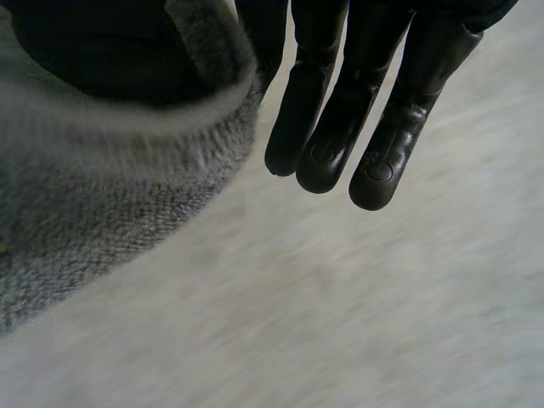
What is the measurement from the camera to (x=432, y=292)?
589 mm

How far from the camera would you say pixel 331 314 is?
55.4 cm

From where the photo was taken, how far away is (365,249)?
0.58 meters

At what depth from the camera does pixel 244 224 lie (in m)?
0.56

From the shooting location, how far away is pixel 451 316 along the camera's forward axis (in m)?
0.59

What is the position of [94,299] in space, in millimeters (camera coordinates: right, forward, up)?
(-262, 501, -148)

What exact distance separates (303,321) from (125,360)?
0.28m

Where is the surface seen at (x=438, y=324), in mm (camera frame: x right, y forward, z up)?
(296, 581, -215)

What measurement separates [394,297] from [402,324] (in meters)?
0.05

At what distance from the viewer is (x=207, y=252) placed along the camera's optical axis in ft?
1.78

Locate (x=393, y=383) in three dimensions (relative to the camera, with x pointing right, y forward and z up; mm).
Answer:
(207, 549, -302)

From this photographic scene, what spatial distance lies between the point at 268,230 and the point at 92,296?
28.8cm

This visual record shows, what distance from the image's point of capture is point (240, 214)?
0.56 m

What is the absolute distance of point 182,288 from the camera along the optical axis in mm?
524

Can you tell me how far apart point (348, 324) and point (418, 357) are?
0.449 ft

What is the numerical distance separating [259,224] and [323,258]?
123mm

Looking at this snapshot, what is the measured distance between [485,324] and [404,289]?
167 mm

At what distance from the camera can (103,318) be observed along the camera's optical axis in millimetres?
498
